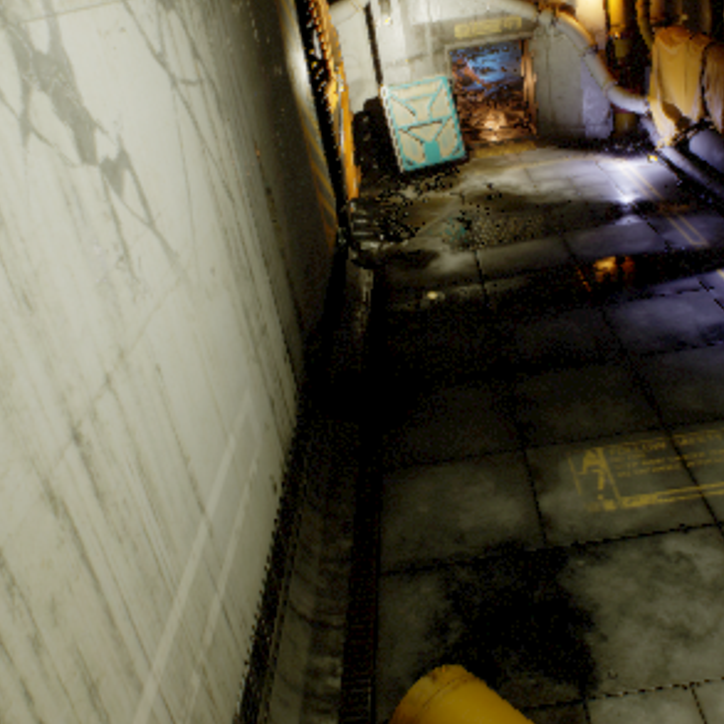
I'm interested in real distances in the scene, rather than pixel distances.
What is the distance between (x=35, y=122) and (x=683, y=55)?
560 inches

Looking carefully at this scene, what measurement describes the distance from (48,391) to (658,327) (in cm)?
825

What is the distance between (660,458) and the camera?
25.1 ft

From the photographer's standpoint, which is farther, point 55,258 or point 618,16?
point 618,16

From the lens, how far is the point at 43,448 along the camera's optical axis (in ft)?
10.8

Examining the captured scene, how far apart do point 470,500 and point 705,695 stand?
2796 millimetres

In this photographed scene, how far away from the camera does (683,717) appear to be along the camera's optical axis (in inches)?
211

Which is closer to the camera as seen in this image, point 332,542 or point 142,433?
point 142,433

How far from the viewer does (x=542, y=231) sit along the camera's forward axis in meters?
13.5

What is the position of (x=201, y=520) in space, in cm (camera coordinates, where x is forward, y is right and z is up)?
(491, -92, -91)

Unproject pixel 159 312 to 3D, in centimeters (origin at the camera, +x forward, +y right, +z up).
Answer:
(465, -113, 31)

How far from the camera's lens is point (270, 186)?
26.4ft

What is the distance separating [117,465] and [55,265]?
98cm

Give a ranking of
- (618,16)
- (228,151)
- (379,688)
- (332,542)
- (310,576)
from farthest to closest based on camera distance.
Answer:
1. (618,16)
2. (332,542)
3. (310,576)
4. (228,151)
5. (379,688)

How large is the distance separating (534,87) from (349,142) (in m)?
4.86

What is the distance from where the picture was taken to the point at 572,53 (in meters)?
17.0

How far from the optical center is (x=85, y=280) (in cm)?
380

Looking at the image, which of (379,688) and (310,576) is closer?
(379,688)

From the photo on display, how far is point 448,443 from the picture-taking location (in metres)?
8.60

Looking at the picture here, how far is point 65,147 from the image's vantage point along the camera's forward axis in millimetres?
3752

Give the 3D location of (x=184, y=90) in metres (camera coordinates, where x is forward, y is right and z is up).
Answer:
(5.63, -1.24, 1.95)

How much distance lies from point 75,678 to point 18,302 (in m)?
1.47

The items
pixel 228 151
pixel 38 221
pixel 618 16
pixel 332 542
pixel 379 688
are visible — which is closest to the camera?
pixel 38 221
